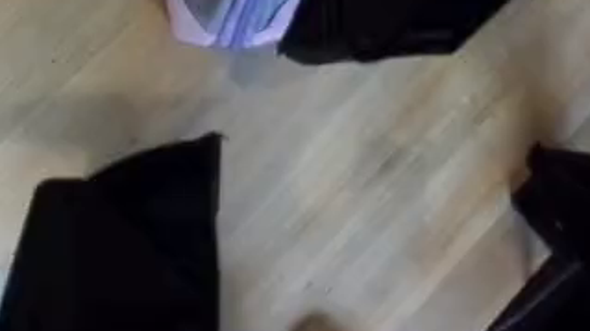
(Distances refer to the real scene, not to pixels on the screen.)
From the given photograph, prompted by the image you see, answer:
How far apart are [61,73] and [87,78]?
1.4 centimetres

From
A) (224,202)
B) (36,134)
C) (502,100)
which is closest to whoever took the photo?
(36,134)

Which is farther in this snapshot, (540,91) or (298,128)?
(540,91)

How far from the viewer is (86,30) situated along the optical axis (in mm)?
349

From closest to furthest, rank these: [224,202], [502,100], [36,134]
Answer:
[36,134] → [224,202] → [502,100]

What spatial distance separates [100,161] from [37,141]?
0.035m

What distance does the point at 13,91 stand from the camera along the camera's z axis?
341 millimetres

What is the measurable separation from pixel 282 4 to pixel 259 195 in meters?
0.110

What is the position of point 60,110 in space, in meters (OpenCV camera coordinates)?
(-0.125, -0.029, 0.347)

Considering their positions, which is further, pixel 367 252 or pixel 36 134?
pixel 367 252

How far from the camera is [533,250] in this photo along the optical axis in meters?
0.429

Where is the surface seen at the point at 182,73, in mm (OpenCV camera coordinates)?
(-62, -51, 364)

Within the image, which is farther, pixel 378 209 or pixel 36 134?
pixel 378 209

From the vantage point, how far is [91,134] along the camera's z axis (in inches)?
13.88

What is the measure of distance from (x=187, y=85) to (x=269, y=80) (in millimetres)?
46

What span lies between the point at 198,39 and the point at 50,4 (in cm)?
8.3

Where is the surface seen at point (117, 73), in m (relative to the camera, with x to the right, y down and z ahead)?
(-0.096, -0.050, 0.355)

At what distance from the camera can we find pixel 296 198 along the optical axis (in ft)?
1.267

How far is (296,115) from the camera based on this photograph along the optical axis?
38.4 cm

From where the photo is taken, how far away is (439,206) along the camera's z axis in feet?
1.344

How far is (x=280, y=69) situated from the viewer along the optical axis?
379 mm

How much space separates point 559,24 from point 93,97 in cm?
28.2

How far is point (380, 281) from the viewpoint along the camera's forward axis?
0.403 m
